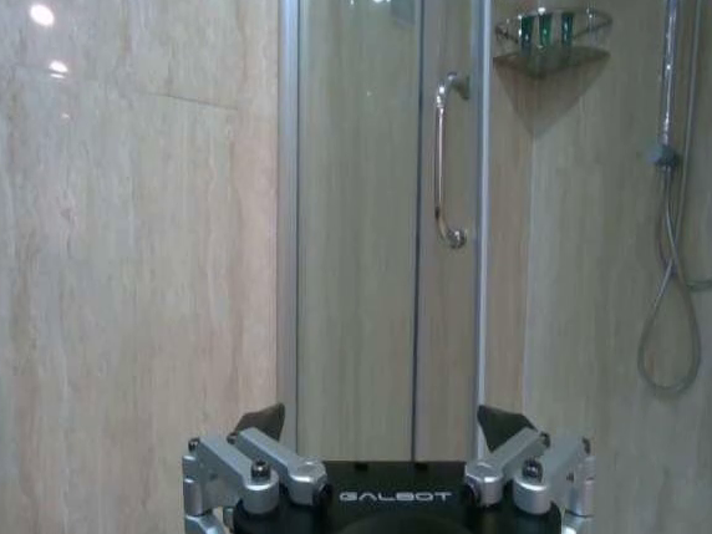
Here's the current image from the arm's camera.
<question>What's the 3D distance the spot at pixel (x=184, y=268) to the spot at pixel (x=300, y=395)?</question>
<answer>About 25.8 centimeters.</answer>
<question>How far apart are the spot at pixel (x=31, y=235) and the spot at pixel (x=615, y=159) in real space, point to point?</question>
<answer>About 120.0 centimeters.</answer>
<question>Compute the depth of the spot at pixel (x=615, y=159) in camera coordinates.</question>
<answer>About 100.8 centimeters.</answer>
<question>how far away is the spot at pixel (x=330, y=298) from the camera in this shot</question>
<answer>About 66.6 centimeters.</answer>
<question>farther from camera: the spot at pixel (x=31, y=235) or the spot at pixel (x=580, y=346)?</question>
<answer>The spot at pixel (x=580, y=346).</answer>
